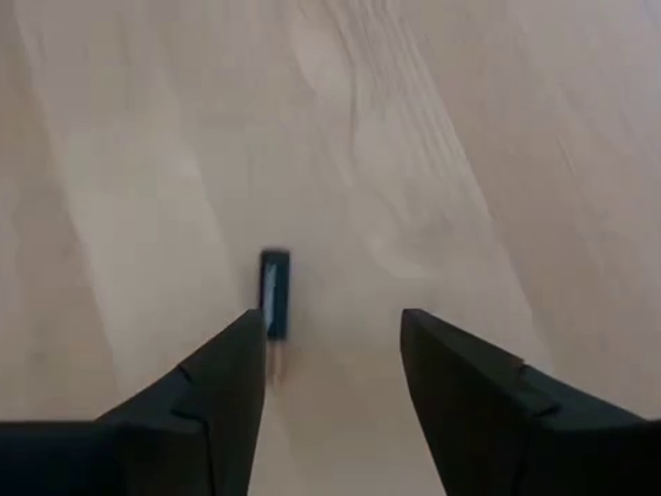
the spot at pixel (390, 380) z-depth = 6.0 in
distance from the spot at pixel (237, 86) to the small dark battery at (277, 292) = 3.2 in
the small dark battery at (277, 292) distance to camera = 5.9 in
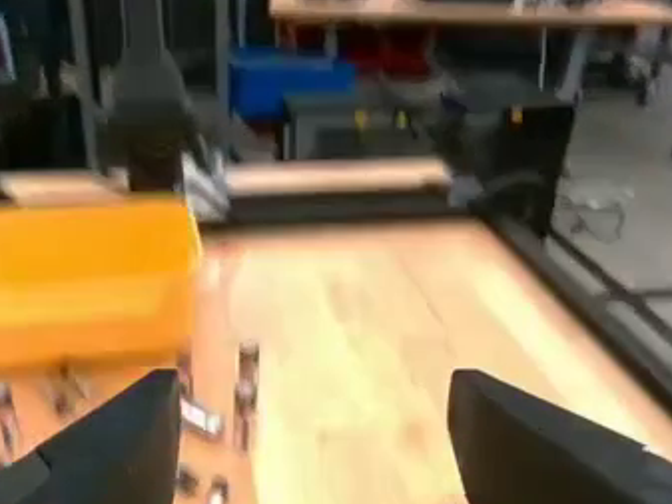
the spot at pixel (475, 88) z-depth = 106.1 in
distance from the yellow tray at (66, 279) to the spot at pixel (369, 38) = 116.8 in
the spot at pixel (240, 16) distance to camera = 120.7 in
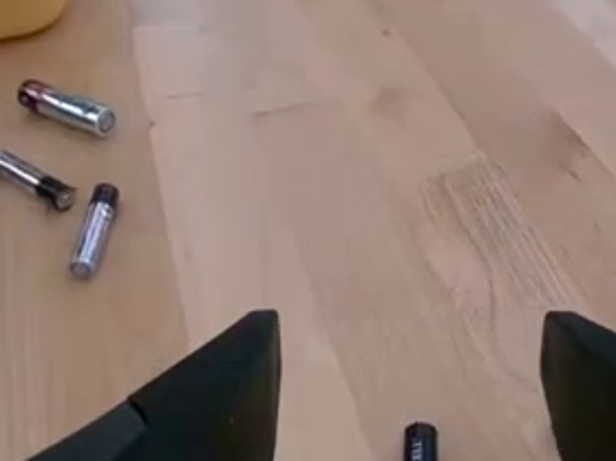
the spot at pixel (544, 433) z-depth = 8.8 in
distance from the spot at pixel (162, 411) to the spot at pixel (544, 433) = 7.1 in
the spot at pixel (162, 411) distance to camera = 2.9 in
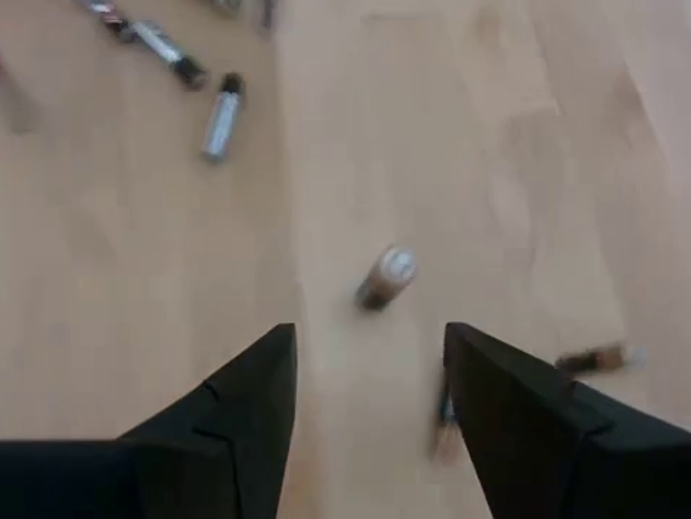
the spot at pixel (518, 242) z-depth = 8.7 in
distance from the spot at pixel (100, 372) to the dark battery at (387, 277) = 4.7 in
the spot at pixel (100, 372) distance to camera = 7.0 in
